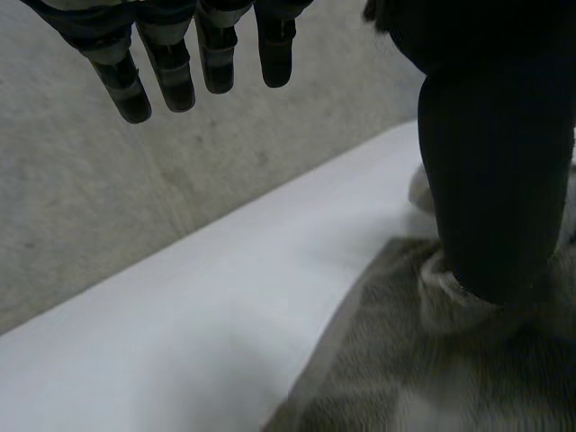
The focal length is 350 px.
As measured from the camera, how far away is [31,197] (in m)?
0.507

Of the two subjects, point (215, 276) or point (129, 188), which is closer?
point (215, 276)

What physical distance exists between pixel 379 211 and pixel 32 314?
0.525 metres

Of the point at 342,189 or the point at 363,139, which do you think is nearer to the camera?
the point at 342,189

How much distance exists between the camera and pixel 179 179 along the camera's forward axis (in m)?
0.627

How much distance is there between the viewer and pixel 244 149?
69.4cm

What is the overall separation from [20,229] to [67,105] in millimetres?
192

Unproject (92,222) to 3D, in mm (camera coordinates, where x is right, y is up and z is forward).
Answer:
(-311, -6, 555)

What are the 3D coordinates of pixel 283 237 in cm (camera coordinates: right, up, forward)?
(-0.7, -2.5, 48.5)

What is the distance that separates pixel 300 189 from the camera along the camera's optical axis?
2.233ft

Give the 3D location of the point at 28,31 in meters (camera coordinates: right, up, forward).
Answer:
(-0.360, 0.259, 0.484)

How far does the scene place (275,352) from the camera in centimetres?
27.6

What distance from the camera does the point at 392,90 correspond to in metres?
0.919

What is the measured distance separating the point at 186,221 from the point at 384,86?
1.995ft

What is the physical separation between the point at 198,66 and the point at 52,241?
1.227ft

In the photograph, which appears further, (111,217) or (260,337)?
(111,217)

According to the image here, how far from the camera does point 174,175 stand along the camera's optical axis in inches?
24.45

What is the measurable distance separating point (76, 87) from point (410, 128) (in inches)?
27.89

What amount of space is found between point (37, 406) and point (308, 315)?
0.262m

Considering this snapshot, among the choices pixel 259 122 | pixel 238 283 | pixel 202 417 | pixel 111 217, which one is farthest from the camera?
pixel 259 122

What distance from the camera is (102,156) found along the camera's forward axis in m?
0.553

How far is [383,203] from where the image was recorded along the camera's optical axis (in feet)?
1.571

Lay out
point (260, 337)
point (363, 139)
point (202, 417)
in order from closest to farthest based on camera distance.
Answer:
1. point (202, 417)
2. point (260, 337)
3. point (363, 139)
